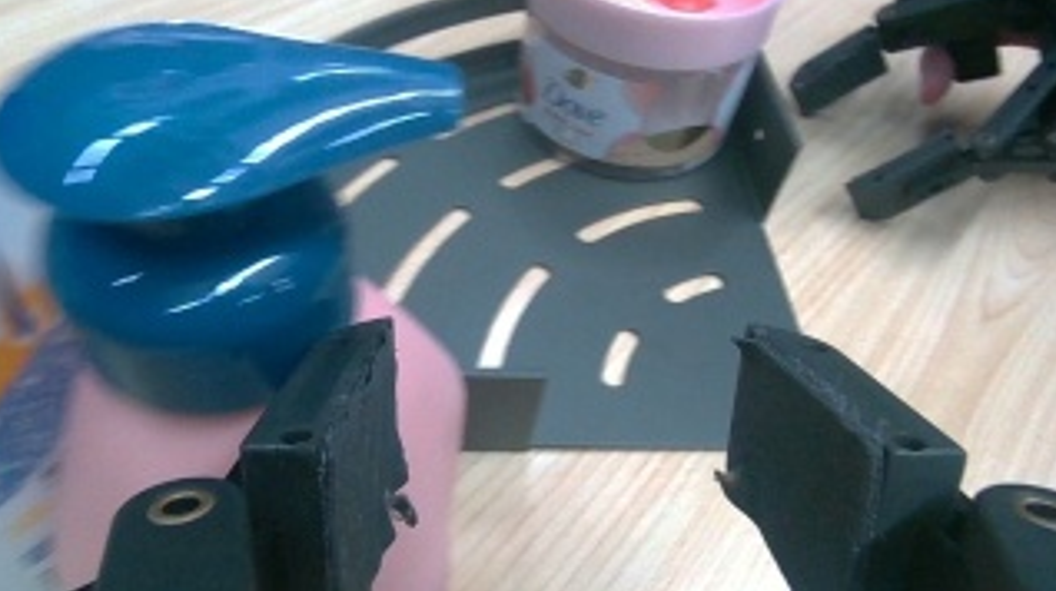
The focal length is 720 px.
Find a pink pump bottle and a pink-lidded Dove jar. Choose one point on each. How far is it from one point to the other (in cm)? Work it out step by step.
Pink pump bottle: pixel (177, 131), depth ≈ 7.6 cm
Pink-lidded Dove jar: pixel (645, 24), depth ≈ 24.0 cm
Gap in the image plane ≈ 12.0 cm
Depth gap = 24.0 - 7.6 = 16.4 cm
Straight-line distance = √(gap in the image plane² + depth gap²) = √(12.0² + 16.4²) = 20.3 cm
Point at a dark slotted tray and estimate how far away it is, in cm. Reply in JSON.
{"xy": [523, 400], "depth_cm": 19.7}
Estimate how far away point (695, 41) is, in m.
0.24
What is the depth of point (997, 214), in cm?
30.8
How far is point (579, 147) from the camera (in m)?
0.29
